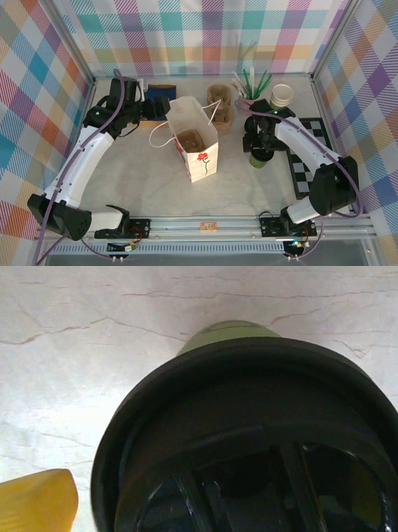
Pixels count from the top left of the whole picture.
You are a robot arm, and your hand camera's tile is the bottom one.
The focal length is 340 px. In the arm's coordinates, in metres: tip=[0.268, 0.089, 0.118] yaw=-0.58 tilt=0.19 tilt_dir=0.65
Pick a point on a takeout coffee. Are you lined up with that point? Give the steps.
Takeout coffee: pixel (254, 452)
Going straight down, the gripper lands at: (242, 485)
Offset right in the picture ≈ 0.001 m
Offset up in the picture ≈ 0.020 m
Picture right, in the arm's axes = (cos(yaw), sin(yaw)) = (cos(-0.58), sin(-0.58)) = (0.836, -0.548)
Picture up, in the arm's axes = (-sin(yaw), cos(yaw)) = (0.548, 0.836)
Move = offset right × picture right + offset up × picture up = 0.001 × (0.836, -0.548) + 0.020 × (0.548, 0.836) = (0.012, 0.016) m
Target = tip + move = (0.268, 0.089) + (0.012, 0.016) = (0.280, 0.105) m
Length of the move = √(0.012² + 0.016²) = 0.02000 m
Lined up (within 0.02 m)? 0.02000 ≥ 0.02, so no
